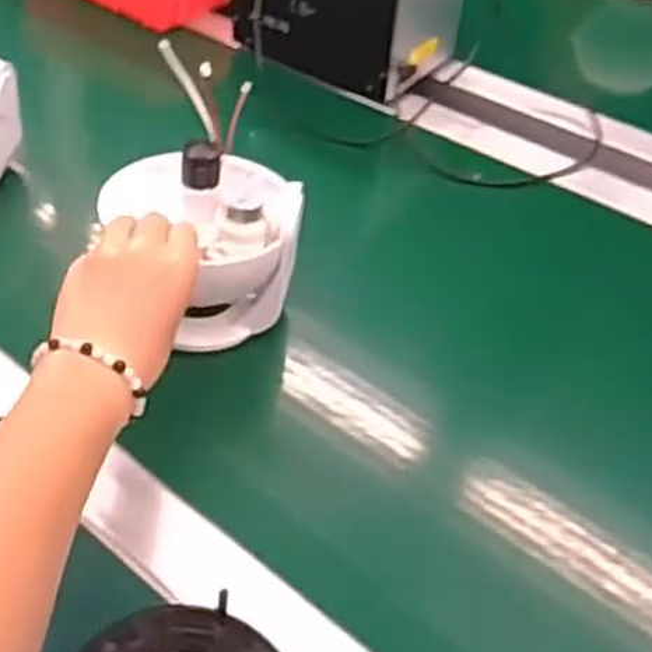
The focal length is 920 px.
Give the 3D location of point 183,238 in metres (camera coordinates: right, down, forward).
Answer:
(-0.073, -0.045, 0.469)

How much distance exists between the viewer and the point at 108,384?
15.93 inches

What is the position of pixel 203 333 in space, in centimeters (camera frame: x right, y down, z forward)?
(-7.6, 0.4, 57.2)

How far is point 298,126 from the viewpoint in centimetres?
91.4

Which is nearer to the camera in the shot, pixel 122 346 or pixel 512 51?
pixel 122 346

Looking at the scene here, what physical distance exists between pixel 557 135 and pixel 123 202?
1.320 feet

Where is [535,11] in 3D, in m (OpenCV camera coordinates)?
(0.370, -0.555, 1.612)

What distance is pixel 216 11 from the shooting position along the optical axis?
0.879 metres

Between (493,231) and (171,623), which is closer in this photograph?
(171,623)

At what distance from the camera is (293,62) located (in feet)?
2.638

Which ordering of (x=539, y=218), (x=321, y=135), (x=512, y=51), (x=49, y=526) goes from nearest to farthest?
(x=49, y=526) → (x=321, y=135) → (x=539, y=218) → (x=512, y=51)

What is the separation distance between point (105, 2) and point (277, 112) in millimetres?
212

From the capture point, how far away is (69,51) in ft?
3.289

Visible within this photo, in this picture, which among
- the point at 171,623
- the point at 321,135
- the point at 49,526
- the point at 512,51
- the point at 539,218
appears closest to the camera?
the point at 49,526

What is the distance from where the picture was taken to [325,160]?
916 millimetres

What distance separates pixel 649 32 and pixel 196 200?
0.725m

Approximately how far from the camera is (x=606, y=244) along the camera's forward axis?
3.152 ft

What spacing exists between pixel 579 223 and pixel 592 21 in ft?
0.903

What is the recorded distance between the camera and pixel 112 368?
1.370 ft

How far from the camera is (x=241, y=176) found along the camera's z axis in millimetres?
585

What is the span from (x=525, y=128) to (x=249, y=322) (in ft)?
1.127

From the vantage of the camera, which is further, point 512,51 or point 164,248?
point 512,51

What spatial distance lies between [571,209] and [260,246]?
528 millimetres
